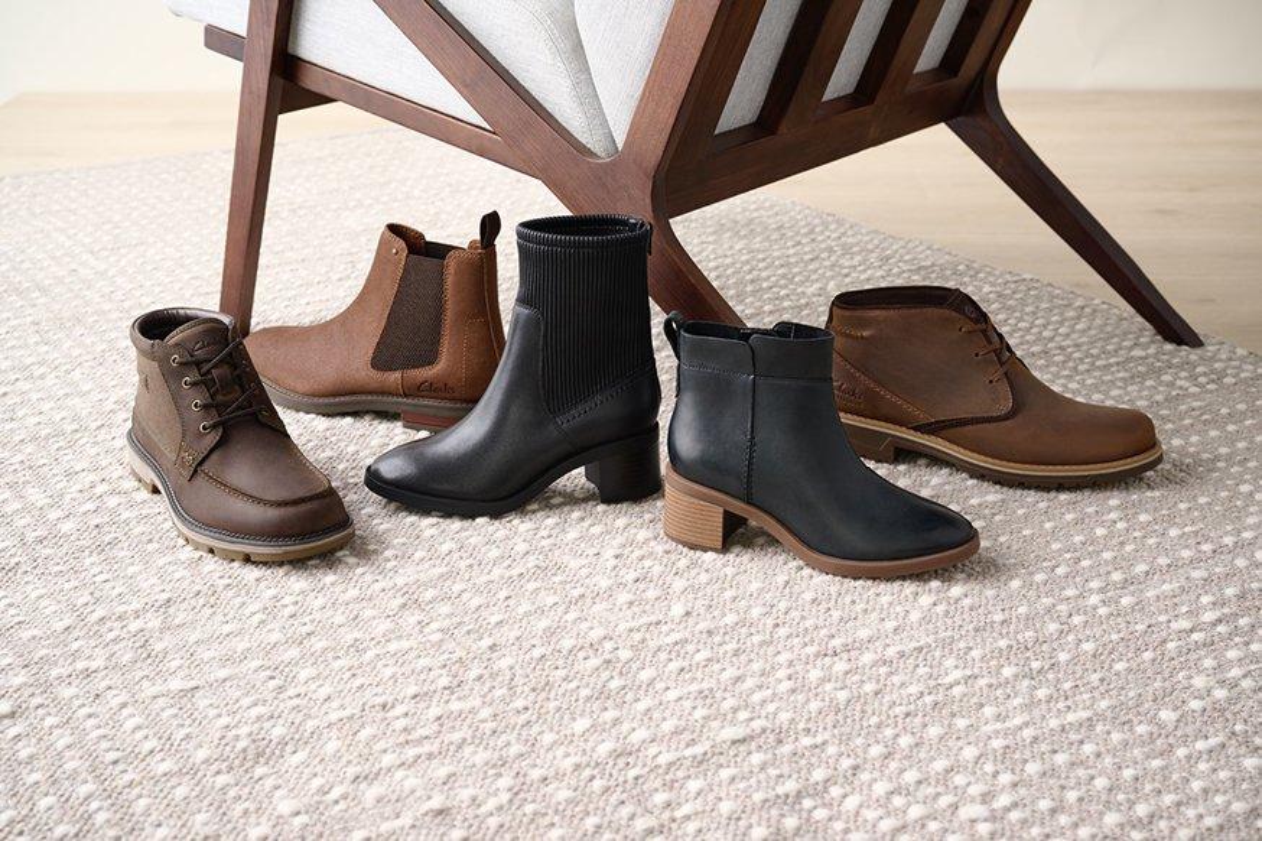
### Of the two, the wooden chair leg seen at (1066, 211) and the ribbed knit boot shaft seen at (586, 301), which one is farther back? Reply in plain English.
Between the ribbed knit boot shaft seen at (586, 301) and the wooden chair leg seen at (1066, 211), the one that lies farther from the camera is the wooden chair leg.

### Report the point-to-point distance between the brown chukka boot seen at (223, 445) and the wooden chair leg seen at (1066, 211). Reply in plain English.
A string stretched from the brown chukka boot seen at (223, 445) to the wooden chair leg seen at (1066, 211) would measure 93 cm.

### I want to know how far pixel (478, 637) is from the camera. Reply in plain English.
The camera is separated from pixel (478, 637) by 150 cm.

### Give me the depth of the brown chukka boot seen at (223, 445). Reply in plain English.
Relative to the camera, the brown chukka boot seen at (223, 445) sits at a depth of 162 cm.

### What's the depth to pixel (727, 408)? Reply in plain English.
The z-distance from the camera to pixel (727, 408) is 157 cm.

